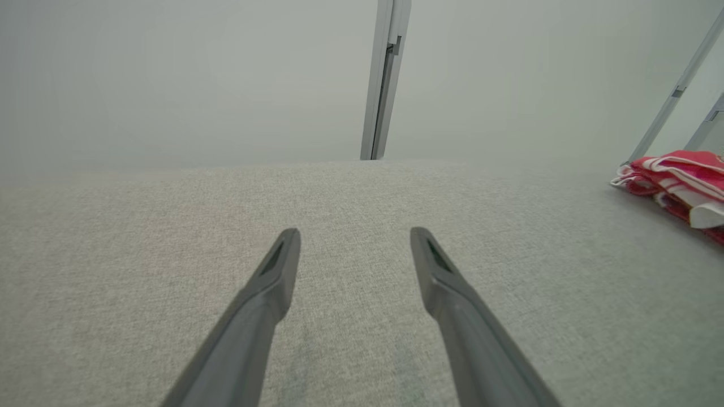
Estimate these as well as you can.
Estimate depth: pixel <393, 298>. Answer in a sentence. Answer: Pixel <393, 298> appears at a camera distance of 16 cm.
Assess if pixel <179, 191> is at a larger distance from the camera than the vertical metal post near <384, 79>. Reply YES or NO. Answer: NO
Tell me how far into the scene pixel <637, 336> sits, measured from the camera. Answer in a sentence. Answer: The z-distance from the camera to pixel <637, 336> is 16 cm.
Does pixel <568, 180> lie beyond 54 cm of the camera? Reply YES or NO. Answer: NO
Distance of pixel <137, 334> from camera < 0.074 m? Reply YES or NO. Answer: NO
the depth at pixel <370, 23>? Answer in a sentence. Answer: From the lens, pixel <370, 23> is about 51 cm away.
